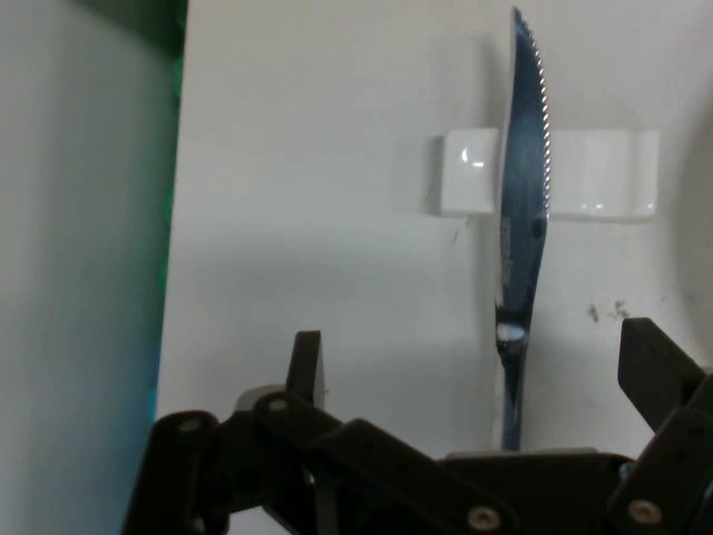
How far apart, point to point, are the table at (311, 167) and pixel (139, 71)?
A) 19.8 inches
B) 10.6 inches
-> B)
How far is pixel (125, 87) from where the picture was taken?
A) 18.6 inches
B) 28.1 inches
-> A)
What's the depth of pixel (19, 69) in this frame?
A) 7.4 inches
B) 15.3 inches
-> B)
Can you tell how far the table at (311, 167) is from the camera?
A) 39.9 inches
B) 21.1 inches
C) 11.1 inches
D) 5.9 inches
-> C)
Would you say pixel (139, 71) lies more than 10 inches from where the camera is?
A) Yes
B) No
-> A)
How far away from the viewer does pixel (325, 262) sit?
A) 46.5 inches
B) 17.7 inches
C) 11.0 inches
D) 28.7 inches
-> C)
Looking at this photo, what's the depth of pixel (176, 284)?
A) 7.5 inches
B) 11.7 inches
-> B)
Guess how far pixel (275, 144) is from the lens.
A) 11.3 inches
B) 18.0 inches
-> A)
